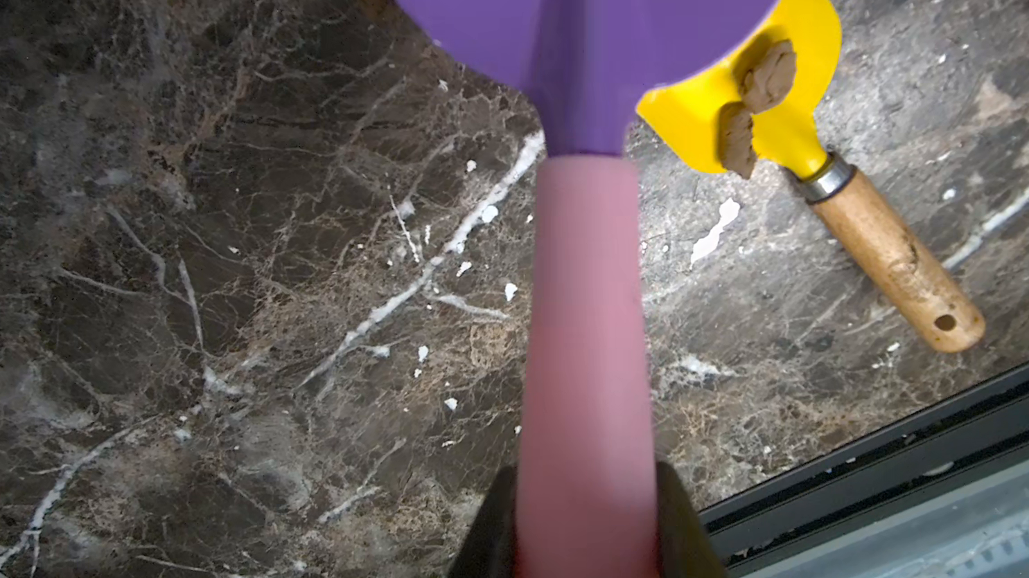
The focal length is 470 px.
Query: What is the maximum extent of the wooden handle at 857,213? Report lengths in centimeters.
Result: close to 7.7 centimeters
